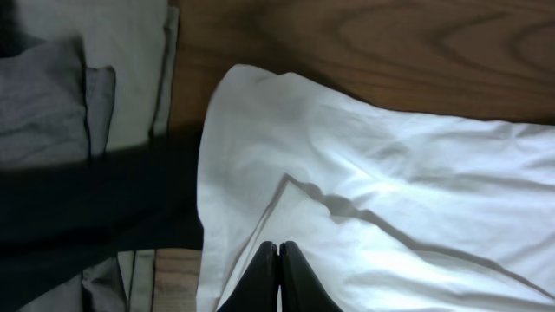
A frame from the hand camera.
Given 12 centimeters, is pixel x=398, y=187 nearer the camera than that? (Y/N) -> N.
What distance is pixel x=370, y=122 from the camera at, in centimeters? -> 27.8 centimeters.
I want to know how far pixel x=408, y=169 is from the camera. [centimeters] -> 27.7 centimeters.
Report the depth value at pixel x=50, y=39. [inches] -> 9.6 inches.
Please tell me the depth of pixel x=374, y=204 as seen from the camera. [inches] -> 10.6 inches.
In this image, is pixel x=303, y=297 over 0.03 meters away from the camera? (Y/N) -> Y.
